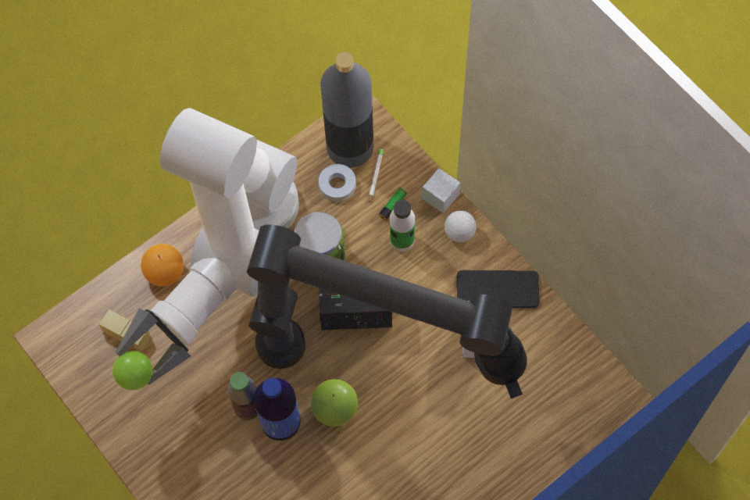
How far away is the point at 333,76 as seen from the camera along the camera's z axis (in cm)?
245.2

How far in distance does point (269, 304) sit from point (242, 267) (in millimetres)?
117

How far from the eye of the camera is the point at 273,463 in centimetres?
246.8

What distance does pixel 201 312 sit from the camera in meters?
2.379

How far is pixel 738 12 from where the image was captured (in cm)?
377.5

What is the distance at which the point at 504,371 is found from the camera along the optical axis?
227.3 cm

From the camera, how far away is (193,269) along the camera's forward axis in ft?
7.883

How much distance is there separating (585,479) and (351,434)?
595 mm

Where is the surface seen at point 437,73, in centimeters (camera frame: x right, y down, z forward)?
(16.1, -45.2, 371.5)

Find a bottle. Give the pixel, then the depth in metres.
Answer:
(348, 112), 2.497 metres

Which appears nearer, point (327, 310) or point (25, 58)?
point (327, 310)

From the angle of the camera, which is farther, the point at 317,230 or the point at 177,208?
the point at 177,208

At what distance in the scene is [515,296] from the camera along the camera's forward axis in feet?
8.447

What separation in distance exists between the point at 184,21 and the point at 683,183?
168.2 cm

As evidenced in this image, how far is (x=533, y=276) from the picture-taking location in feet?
8.494

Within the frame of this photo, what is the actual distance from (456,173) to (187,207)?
669mm

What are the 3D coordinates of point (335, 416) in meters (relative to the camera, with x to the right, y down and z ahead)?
(-0.066, 0.279, 2.437)
